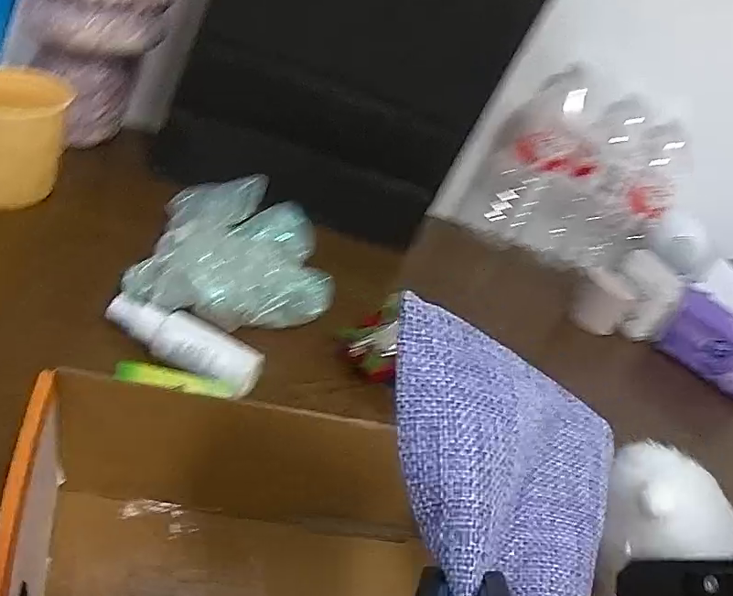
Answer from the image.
Figure out whether pixel (429, 57) or pixel (341, 399) is nearer the camera. -> Pixel (341, 399)
how far away is pixel (210, 305) from the camera in this shot -> 40.8 cm
Roughly how far is pixel (279, 530) from pixel (341, 399) in the actual scene? -> 12.5 cm
Are the camera and pixel (210, 427) separated by more than 20 cm? -> Yes
Less than 40 cm between the lens and pixel (334, 44)? -> No
Give the 3D distance separating pixel (210, 305) and pixel (210, 427). -> 12.9 cm
Which of pixel (279, 530) and pixel (724, 532) is the camera farther from? -> Pixel (279, 530)
Measure pixel (724, 532) to pixel (334, 44), straight line. -> 46.4 cm
